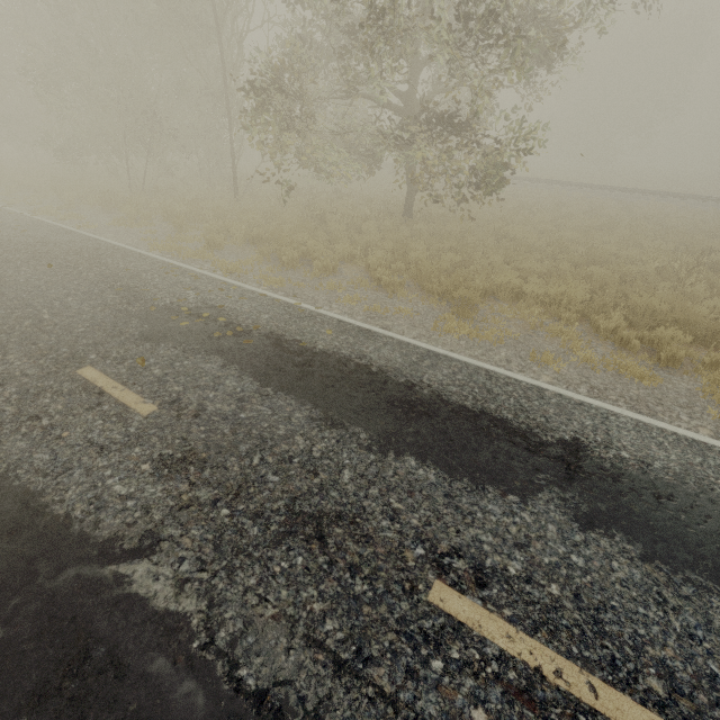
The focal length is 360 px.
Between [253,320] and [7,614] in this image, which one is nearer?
[7,614]

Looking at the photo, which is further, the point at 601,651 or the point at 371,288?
the point at 371,288

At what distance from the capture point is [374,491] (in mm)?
3441

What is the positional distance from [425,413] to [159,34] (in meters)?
20.2

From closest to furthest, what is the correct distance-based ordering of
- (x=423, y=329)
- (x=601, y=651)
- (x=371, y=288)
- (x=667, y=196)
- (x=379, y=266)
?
(x=601, y=651)
(x=423, y=329)
(x=371, y=288)
(x=379, y=266)
(x=667, y=196)

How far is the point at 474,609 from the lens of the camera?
262cm

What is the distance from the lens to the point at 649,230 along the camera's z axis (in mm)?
15195

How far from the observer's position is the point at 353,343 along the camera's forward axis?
5.92 m

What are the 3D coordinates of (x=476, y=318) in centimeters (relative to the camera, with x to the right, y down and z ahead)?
(240, -85, 743)

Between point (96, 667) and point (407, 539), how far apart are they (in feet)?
7.35

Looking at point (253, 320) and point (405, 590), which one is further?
point (253, 320)

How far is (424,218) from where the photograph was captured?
573 inches

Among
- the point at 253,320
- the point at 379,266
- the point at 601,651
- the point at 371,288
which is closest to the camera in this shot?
the point at 601,651

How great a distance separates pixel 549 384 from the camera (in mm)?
5391

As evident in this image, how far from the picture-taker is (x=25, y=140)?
827 inches

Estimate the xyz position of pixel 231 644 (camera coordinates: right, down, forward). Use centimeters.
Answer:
(-85, 188, 238)

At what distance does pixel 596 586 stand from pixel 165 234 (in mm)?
13106

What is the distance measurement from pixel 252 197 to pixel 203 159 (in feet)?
12.6

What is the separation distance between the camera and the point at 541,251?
11.8 m

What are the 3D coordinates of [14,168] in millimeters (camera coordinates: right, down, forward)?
(-17927, -9940, 18656)

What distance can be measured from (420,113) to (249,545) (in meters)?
13.2

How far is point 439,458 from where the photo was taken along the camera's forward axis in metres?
3.85
